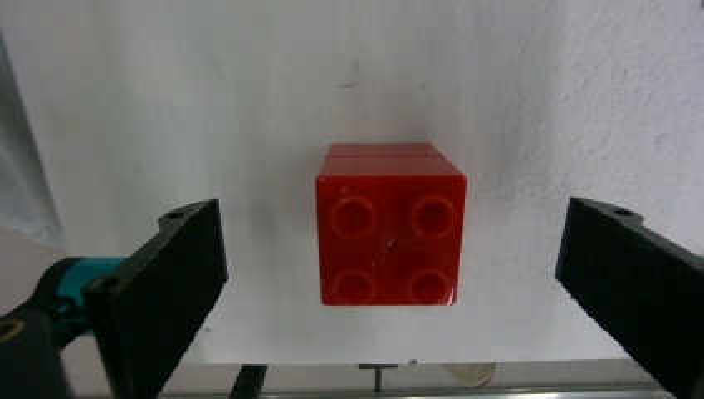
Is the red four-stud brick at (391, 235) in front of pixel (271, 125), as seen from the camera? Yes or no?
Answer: yes
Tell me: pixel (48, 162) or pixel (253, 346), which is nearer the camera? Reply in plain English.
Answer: Between pixel (48, 162) and pixel (253, 346), the one that comes first in depth is pixel (48, 162).
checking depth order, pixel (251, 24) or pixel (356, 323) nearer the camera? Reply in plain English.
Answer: Depth-wise, of pixel (251, 24) and pixel (356, 323), the nearer is pixel (251, 24).
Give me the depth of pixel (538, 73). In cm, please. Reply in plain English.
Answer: The z-distance from the camera to pixel (538, 73) is 10.9cm.
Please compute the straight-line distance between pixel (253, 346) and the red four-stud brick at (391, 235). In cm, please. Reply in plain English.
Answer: The segment joining pixel (253, 346) and the red four-stud brick at (391, 235) has a length of 8.9cm.
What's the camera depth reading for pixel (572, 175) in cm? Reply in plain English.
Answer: From the viewpoint of this photo, pixel (572, 175) is 11.9cm away.
